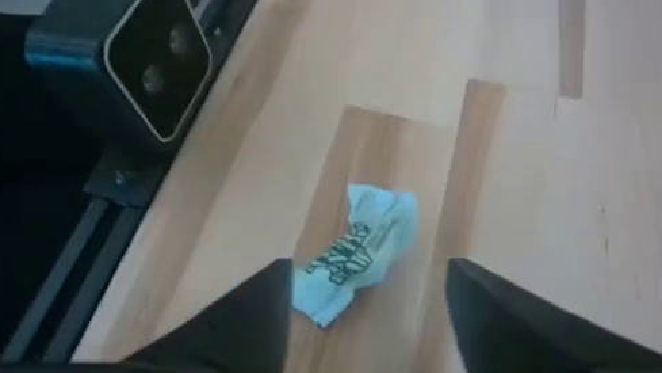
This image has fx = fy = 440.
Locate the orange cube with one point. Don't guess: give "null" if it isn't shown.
null
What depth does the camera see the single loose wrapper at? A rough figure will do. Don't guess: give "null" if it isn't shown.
The single loose wrapper has a depth from the camera of 13 centimeters.
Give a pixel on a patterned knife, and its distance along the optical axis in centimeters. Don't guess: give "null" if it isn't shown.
null
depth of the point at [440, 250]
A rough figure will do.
The distance between the camera and the point at [440, 250] comes out to 14 centimeters.
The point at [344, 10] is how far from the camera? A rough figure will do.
The depth of the point at [344, 10] is 20 centimeters.
